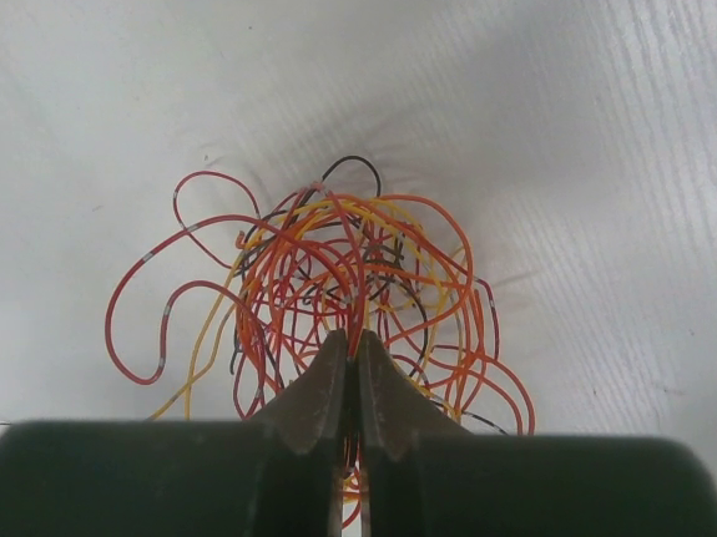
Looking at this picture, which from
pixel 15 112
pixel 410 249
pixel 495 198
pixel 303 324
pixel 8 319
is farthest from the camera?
pixel 8 319

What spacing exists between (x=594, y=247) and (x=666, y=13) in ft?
0.258

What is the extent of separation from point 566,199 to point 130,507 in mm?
183

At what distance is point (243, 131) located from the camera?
0.218m

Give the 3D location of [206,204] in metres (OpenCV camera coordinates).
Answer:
(-0.075, -0.031, 0.242)

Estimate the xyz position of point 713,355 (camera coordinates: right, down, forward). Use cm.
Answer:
(14.0, 3.4, 18.9)

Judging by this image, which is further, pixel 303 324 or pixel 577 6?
pixel 303 324

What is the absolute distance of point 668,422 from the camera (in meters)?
0.208

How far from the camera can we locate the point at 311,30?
19.0cm

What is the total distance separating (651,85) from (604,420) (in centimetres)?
14.3

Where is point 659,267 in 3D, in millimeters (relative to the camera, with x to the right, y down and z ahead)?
(113, 0, 182)

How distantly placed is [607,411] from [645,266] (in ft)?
0.240

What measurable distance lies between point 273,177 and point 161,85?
66 millimetres

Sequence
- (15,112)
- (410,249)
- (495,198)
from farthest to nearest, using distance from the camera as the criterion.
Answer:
1. (15,112)
2. (410,249)
3. (495,198)

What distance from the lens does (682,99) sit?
15.8 cm

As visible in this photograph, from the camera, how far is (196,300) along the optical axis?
0.897ft

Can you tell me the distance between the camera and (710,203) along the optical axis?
167mm

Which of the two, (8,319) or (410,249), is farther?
(8,319)

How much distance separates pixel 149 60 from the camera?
219 millimetres

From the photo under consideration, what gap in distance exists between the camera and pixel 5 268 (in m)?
0.323

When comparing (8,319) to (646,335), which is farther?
(8,319)

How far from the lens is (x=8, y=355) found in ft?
1.219

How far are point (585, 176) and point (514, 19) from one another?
0.060m
